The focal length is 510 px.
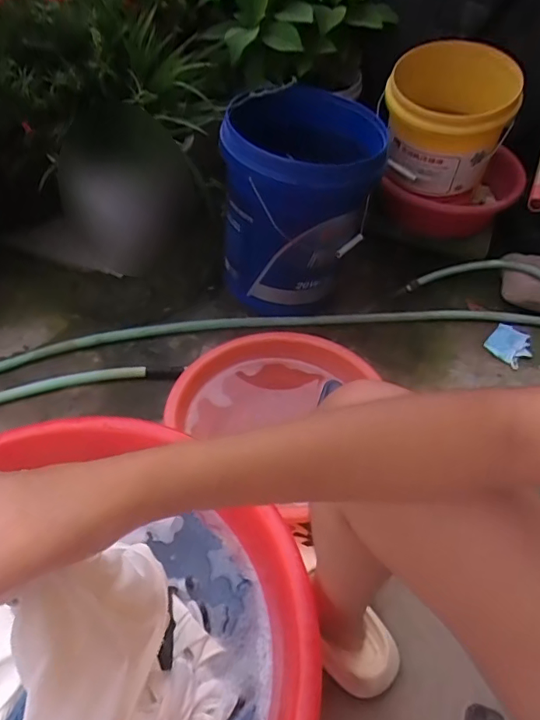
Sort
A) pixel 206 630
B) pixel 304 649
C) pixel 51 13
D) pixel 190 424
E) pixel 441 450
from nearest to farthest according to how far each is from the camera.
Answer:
pixel 441 450 → pixel 304 649 → pixel 206 630 → pixel 190 424 → pixel 51 13

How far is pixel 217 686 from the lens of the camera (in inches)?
22.01

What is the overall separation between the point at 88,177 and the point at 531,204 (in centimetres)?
91.1

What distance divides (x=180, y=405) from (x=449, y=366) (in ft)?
1.80

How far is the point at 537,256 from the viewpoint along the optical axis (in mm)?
1114

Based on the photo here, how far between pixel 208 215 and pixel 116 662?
2.996ft

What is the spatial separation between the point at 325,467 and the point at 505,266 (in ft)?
3.33

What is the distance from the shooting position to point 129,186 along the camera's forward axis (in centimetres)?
109.0

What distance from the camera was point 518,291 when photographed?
1.10 meters

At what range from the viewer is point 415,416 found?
0.29 meters

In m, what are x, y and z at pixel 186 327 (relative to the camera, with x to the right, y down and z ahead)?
(-0.174, -0.067, 1.052)

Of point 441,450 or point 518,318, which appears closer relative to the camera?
point 441,450

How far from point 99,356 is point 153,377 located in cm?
12.7

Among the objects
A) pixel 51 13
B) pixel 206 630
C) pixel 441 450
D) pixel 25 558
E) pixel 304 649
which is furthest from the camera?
pixel 51 13

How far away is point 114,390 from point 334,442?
777mm

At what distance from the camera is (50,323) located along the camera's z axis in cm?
105.5

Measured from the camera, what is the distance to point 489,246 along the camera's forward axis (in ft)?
3.73

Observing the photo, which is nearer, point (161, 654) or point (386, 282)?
point (161, 654)

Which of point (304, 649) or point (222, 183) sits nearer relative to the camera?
point (304, 649)

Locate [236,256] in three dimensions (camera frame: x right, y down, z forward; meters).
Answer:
(-0.069, -0.216, 1.052)

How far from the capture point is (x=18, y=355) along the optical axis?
3.328ft

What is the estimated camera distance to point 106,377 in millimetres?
974

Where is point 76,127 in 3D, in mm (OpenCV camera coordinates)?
(-398, -478, 1043)
